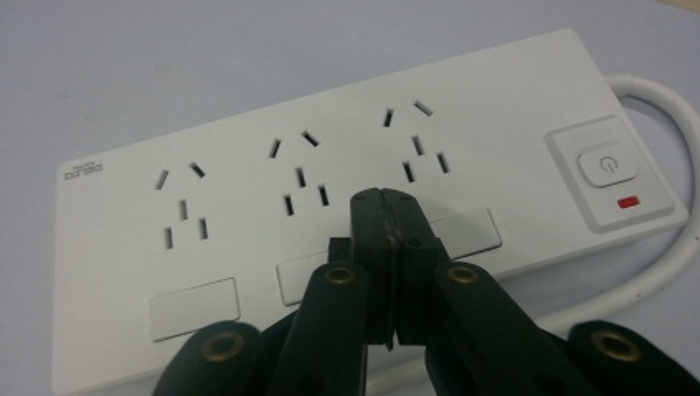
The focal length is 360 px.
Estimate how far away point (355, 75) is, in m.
0.18
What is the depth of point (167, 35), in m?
0.19
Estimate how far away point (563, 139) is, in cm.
12.7
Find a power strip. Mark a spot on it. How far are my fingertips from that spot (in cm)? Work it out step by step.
Where the fingertips would meet: pixel (377, 225), depth ≈ 11.2 cm
Power strip: pixel (202, 210), depth ≈ 13.0 cm
Ahead = object depth - fingertip depth = 13.0 - 11.2 = 1.8 cm
Right of the fingertips ≈ -6.2 cm
Down from the fingertips ≈ -0.4 cm
Straight-line distance = √(ahead² + right² + down²) = √(1.8² + (-6.2)² + (-0.4)²) = 6.5 cm
